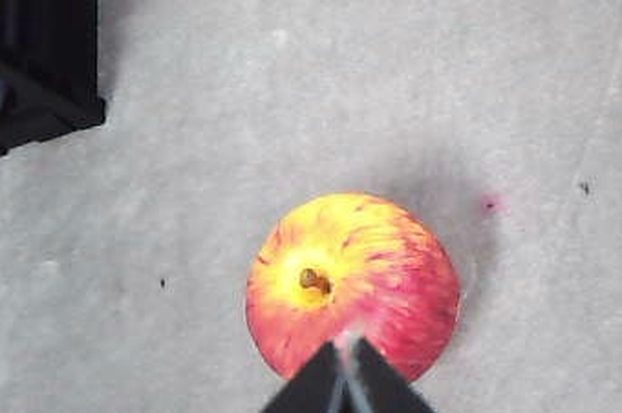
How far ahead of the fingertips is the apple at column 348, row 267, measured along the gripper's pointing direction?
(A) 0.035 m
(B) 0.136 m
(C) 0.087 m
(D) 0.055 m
(B) 0.136 m

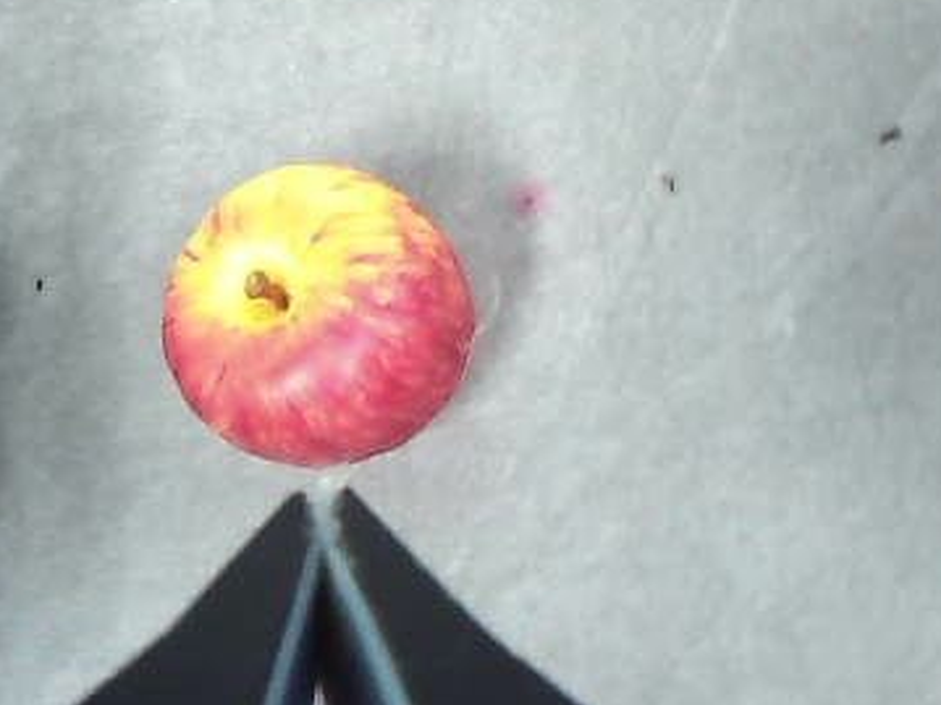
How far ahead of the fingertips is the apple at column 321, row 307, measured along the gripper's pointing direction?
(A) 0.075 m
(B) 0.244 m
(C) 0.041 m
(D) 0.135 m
(D) 0.135 m

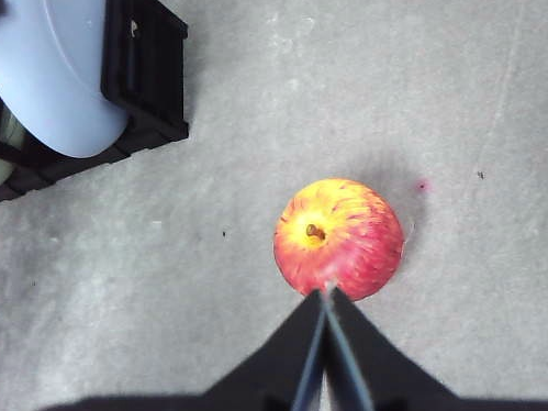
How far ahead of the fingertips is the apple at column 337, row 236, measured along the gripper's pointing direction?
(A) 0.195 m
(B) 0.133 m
(B) 0.133 m

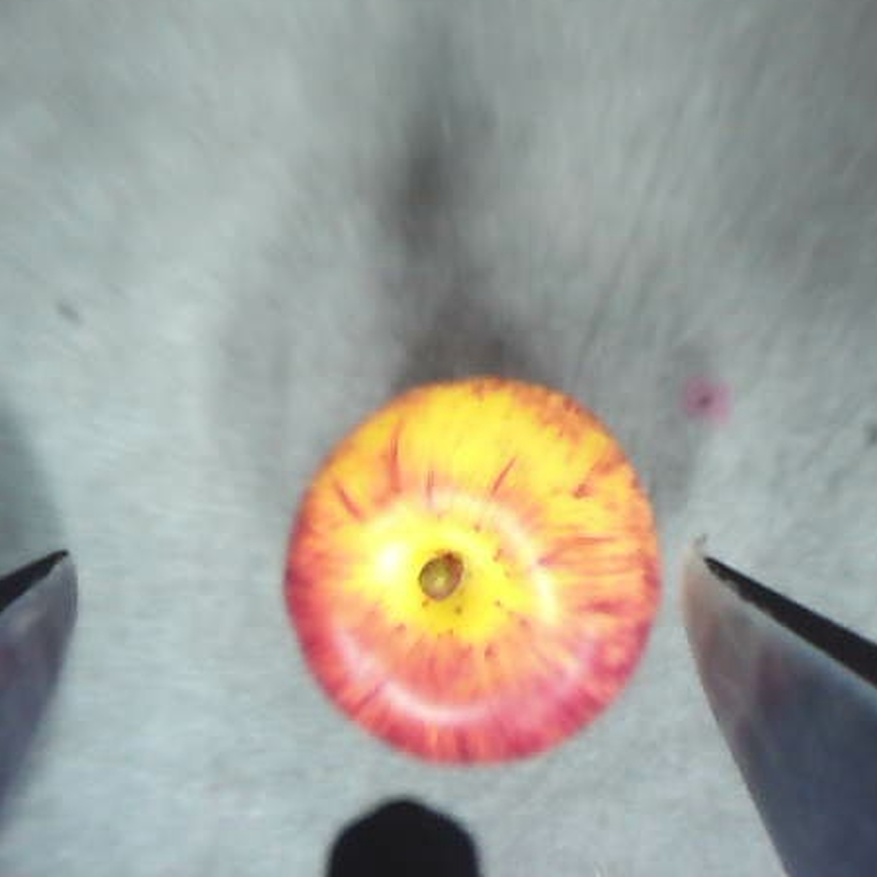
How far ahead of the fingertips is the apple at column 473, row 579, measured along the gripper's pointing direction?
0.022 m

